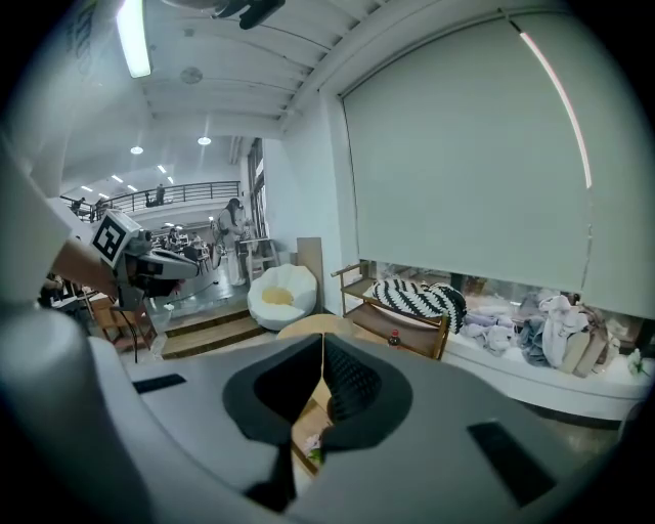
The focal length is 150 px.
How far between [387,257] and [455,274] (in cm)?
56.5

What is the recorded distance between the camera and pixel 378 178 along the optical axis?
121.2 cm

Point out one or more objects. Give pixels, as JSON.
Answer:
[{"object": "drawer", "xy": [306, 443]}]

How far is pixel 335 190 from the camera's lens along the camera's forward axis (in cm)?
138.2

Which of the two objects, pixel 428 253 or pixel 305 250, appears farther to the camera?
pixel 305 250

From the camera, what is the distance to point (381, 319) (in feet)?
3.38

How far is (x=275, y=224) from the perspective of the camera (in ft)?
9.90

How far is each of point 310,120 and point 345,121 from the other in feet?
1.44

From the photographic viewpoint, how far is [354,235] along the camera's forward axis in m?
1.54

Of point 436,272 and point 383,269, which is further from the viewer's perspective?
point 383,269

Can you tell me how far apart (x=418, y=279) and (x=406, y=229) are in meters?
0.44

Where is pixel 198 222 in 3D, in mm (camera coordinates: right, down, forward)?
(-5201, -1479, 5238)

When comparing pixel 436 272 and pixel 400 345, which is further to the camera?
pixel 436 272

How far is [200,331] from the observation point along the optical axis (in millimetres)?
1472

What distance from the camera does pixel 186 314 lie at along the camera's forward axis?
1.62 metres

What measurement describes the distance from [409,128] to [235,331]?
8.252ft

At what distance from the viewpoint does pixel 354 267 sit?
115.1 cm

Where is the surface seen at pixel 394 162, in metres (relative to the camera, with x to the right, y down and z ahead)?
(0.548, -0.761, 1.048)
